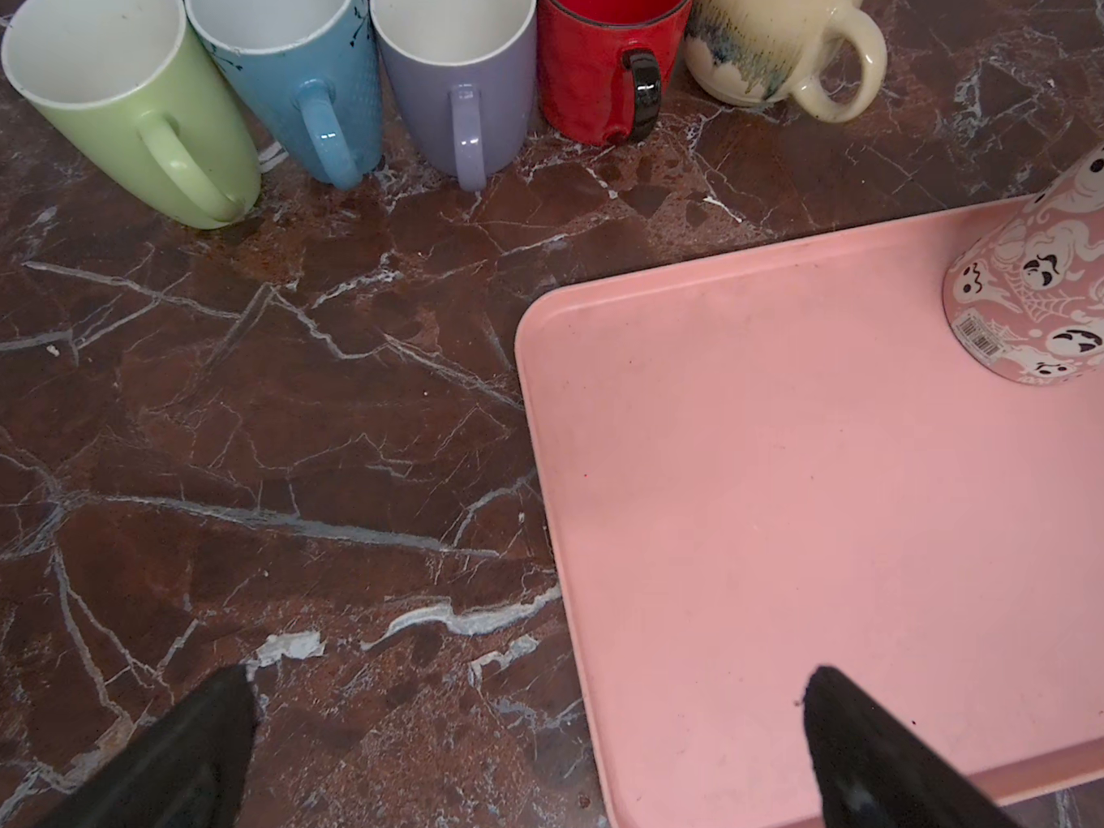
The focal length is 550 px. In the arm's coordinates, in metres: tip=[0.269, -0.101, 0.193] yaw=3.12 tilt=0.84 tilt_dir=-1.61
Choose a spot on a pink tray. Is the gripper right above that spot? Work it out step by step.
Pink tray: pixel (1043, 559)
Going straight down, the gripper lands at: (530, 644)
Offset right in the image ≈ 0.262 m
Offset up in the image ≈ 0.036 m
Image right, in the arm's axes = (cos(yaw), sin(yaw)) = (cos(3.12), sin(3.12)) = (-1.000, 0.022)
Image up, in the arm's axes = (-sin(yaw), cos(yaw)) = (-0.022, -1.000)
Move = offset right · image right + offset up · image up = 0.262 · (-1.000, 0.022) + 0.036 · (-0.022, -1.000) = (-0.263, -0.030) m
Target = tip + move = (0.269, -0.101) + (-0.263, -0.030) = (0.006, -0.131) m
Distance to move = √((-0.263)² + (-0.030)²) = 0.265 m
Lined up (within 0.02 m)? 0.265 ≥ 0.02, so no
